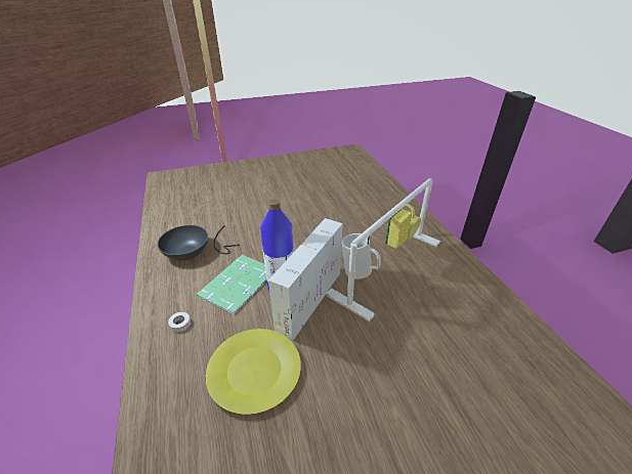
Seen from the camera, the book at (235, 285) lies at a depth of 110 cm.
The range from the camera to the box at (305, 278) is 90 cm.
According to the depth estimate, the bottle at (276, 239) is 94 cm from the camera.
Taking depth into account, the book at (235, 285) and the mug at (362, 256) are 41 cm apart.
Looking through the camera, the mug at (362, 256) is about 98 cm away.
